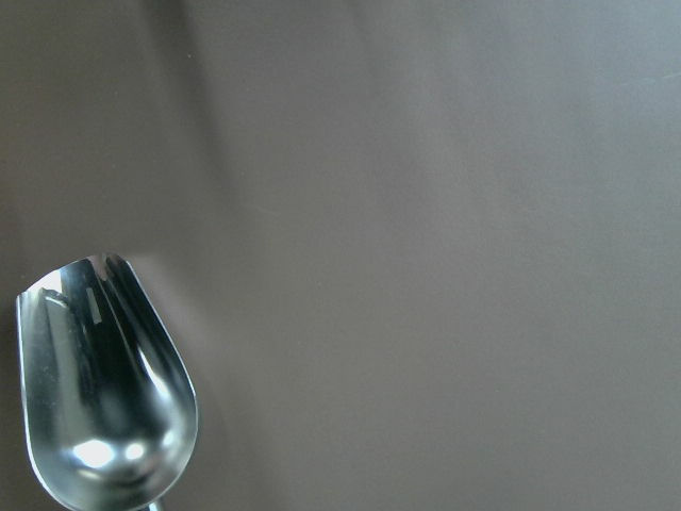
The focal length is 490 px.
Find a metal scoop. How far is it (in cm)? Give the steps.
Location: (112, 414)
Edges: (22, 392), (188, 376)
Apparent span = √((188 − 22)² + (392 − 376)²) = 167 px
Real span ≈ 9.2 cm
Distance = focal length × real span ÷ apparent span = 490 × 9.2 ÷ 167 = 27.0 cm
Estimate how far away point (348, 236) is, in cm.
31.3
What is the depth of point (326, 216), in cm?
31.2
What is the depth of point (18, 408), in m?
0.31
